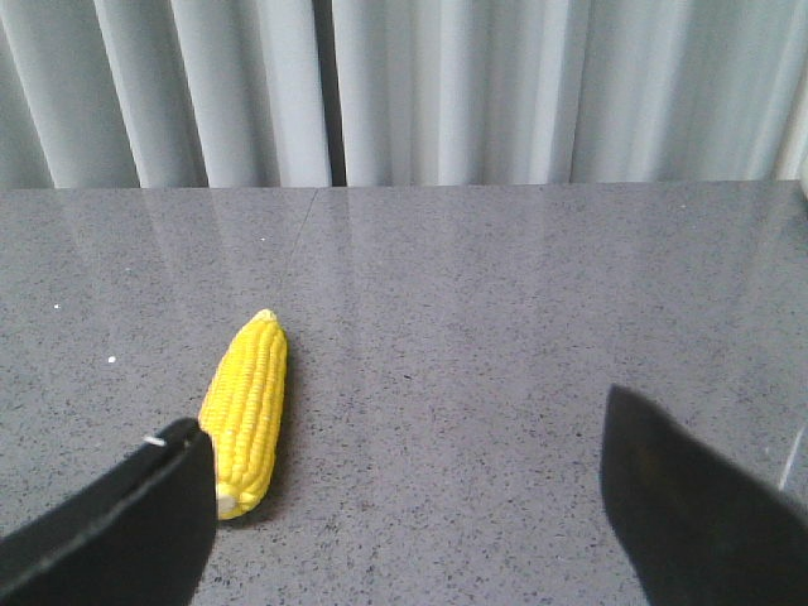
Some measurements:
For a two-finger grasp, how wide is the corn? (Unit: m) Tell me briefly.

About 0.05 metres.

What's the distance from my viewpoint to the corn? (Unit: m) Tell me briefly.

The camera is 0.37 metres from the corn.

